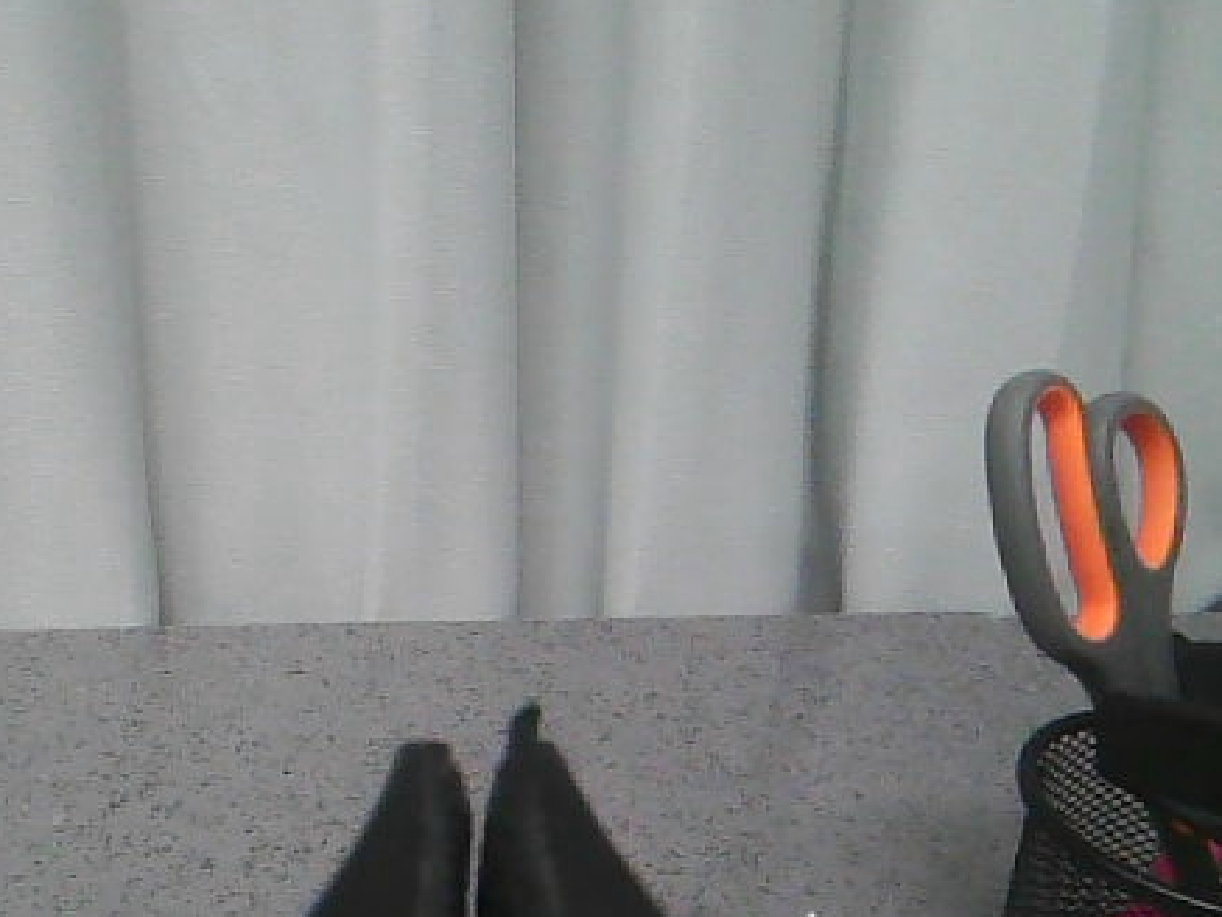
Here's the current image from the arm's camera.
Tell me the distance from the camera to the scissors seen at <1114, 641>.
approximately 0.335 meters

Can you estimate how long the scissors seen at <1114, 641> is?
approximately 0.072 meters

